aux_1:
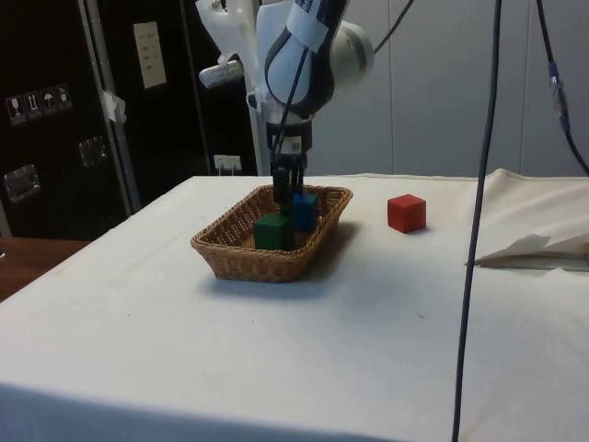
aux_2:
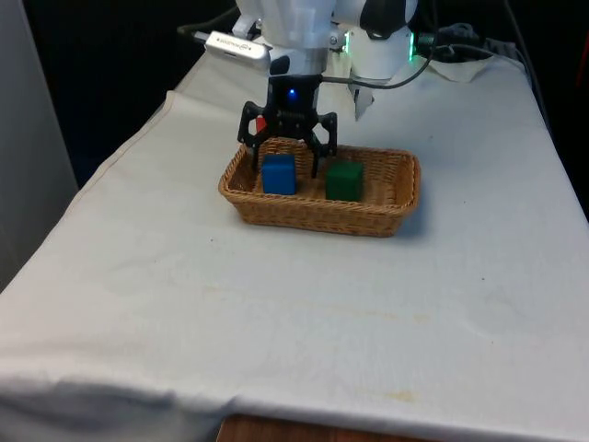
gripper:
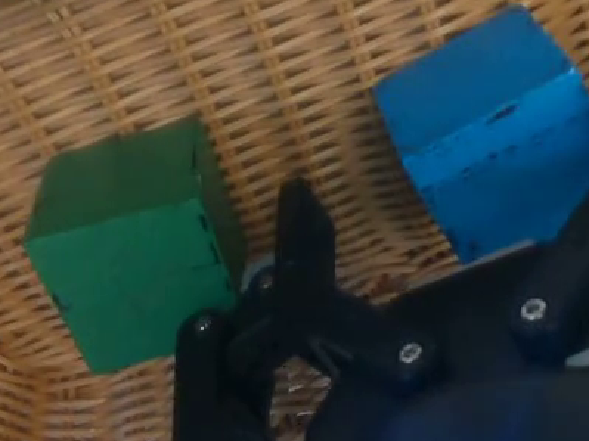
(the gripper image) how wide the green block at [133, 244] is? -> 6.4 centimeters
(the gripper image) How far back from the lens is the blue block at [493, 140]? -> 23.7 centimeters
